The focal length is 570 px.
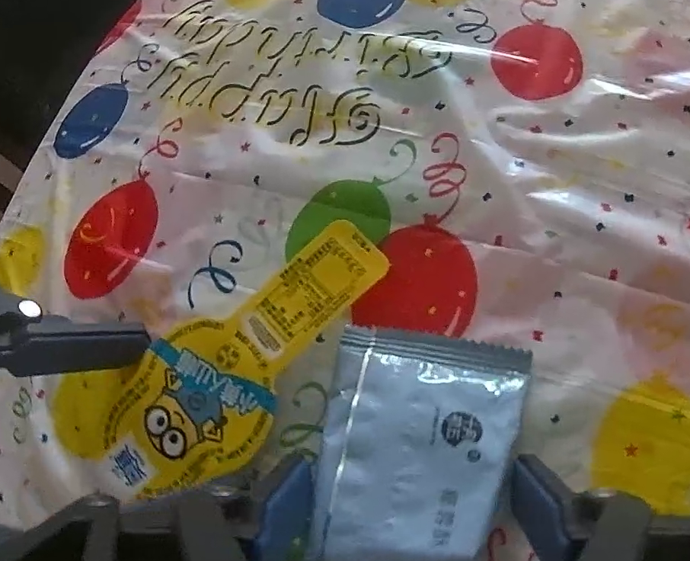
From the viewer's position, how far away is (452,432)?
0.443 ft

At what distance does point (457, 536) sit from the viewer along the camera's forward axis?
125 mm

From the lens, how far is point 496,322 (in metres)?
0.176

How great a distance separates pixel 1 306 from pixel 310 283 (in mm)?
98

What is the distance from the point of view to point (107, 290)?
212mm

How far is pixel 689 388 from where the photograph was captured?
154mm

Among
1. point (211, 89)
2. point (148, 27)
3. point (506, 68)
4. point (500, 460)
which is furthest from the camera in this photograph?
point (148, 27)

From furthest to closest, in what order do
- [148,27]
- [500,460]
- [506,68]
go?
[148,27] → [506,68] → [500,460]

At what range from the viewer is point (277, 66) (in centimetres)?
24.0

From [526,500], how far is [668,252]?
109mm

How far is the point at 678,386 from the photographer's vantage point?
0.510 feet

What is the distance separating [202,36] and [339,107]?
9.4 centimetres

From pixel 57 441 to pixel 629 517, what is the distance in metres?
0.195

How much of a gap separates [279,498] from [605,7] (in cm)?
24.5

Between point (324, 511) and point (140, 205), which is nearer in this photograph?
point (324, 511)

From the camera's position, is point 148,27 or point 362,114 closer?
point 362,114

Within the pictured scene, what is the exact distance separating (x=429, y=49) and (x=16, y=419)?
22.8cm

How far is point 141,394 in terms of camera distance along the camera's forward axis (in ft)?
0.598

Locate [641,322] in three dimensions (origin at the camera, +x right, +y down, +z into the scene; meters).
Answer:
(0.096, 0.012, 0.166)

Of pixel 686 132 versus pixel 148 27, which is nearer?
pixel 686 132

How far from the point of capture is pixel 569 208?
0.609 ft

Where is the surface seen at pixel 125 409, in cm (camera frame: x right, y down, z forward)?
(-7.6, 4.2, 18.2)

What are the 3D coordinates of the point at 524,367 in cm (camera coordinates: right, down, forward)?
(4.7, 2.2, 14.2)
